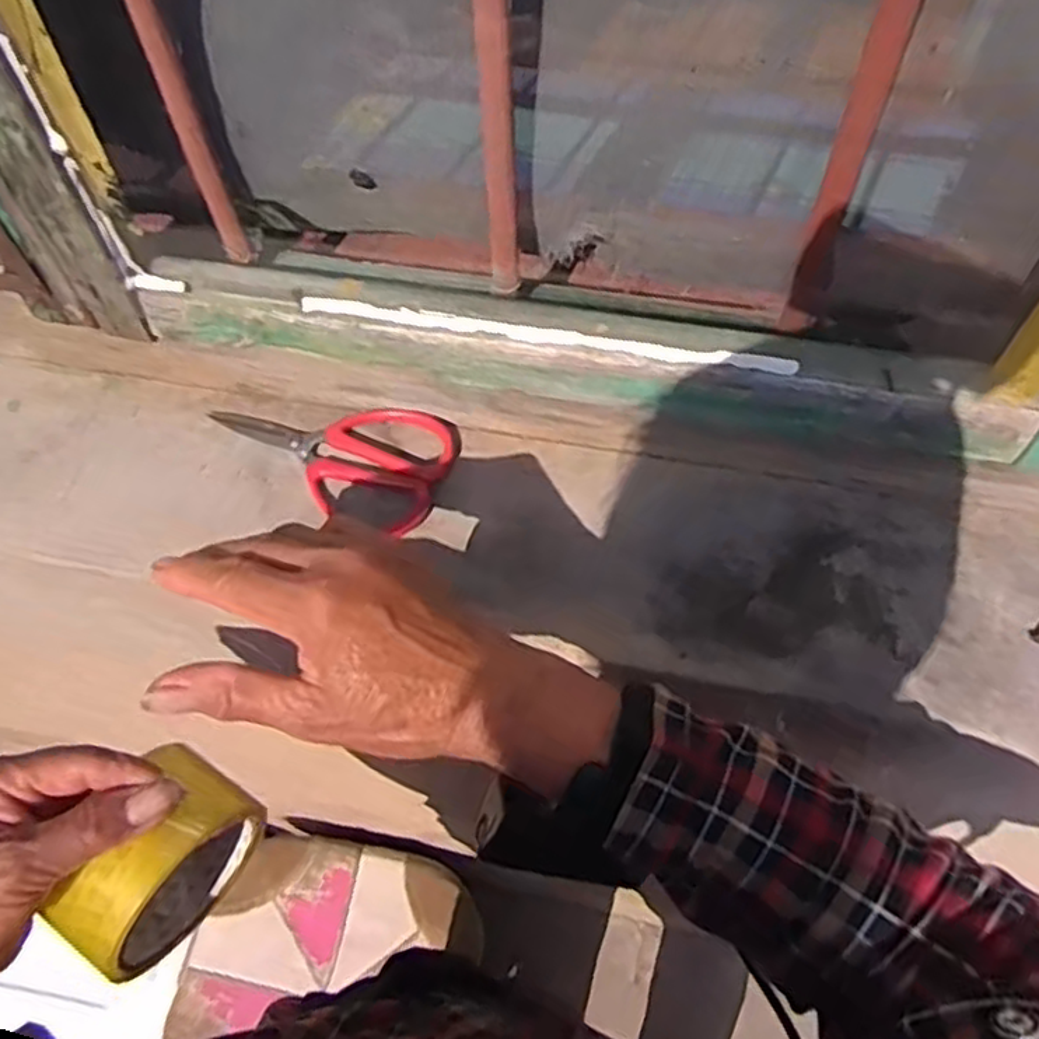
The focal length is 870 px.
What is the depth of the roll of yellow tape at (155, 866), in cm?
41.0
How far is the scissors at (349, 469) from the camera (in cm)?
49.6
